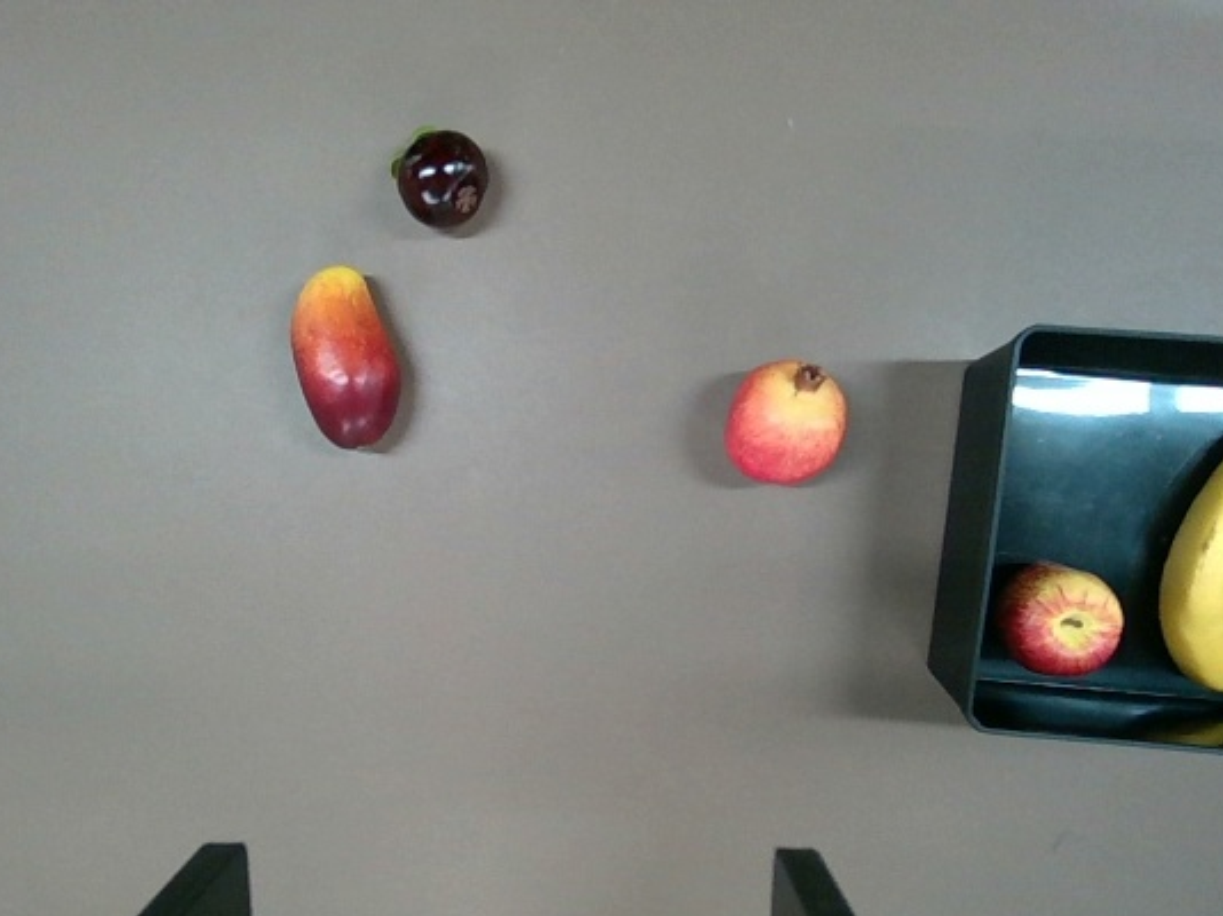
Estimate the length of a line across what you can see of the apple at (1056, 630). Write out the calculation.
Physical size ≈ 6.8 cm
Edge pixels: (1043, 674), (1074, 571)
Apparent size = √((1074 − 1043)² + (674 − 571)²) = 108 px
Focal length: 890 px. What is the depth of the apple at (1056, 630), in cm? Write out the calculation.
Depth = focal length × physical size ÷ apparent size = 890 × 6.8 ÷ 108 = 56.0 cm
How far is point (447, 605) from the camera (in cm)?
65.3
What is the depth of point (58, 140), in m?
0.629
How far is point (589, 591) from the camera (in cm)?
64.3
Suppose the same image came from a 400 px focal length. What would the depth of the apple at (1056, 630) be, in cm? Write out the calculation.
Depth = focal length × physical size ÷ apparent size = 400 × 6.8 ÷ 108 = 25.2 cm
